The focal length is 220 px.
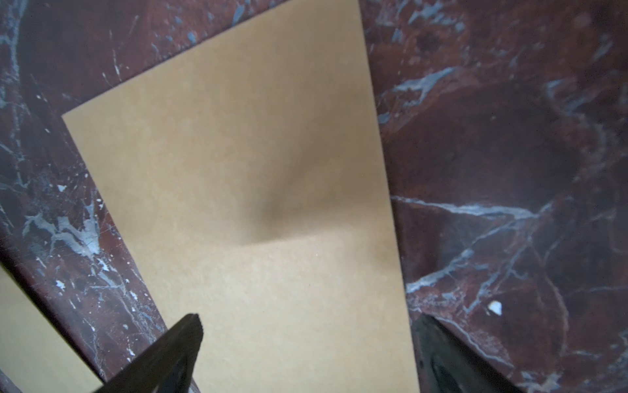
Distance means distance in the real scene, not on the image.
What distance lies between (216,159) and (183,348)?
80mm

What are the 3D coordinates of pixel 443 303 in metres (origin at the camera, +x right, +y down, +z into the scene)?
(0.070, 0.051, 0.113)

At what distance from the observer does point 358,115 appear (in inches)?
3.78

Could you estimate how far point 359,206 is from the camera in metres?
0.11

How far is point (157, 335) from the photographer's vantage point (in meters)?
0.18

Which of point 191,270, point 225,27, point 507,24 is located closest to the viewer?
point 507,24

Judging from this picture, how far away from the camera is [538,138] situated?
85 mm

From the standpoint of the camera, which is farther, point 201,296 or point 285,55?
point 201,296

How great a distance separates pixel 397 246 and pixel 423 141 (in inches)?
1.86

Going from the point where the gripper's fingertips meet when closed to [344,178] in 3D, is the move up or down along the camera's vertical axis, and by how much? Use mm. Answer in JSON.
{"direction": "up", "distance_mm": 59}

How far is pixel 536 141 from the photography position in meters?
0.09

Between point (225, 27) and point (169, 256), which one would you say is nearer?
point (225, 27)

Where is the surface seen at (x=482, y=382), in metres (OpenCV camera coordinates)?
(0.049, 0.047, 0.061)

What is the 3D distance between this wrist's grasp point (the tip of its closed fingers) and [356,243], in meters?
0.04

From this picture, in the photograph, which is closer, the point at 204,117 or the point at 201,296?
the point at 204,117

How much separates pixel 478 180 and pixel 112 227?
0.22 m

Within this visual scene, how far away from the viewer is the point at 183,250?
0.473 ft

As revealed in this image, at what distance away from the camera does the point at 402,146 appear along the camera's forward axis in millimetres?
96

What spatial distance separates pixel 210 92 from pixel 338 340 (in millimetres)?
148

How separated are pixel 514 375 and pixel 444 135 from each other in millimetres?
125

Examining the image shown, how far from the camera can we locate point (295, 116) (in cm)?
10.3

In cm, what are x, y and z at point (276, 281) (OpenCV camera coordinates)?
(-1.8, 4.7, 13.3)

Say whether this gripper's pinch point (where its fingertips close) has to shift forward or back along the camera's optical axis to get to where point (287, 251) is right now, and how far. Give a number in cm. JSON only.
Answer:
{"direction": "forward", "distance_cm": 3.0}

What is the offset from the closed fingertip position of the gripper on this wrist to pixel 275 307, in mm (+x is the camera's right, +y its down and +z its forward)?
(-20, 13, 44)

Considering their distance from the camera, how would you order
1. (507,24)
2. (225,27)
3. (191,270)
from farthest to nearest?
1. (191,270)
2. (225,27)
3. (507,24)

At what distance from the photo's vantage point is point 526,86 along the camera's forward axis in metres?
0.08

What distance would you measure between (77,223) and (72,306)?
9.2 cm
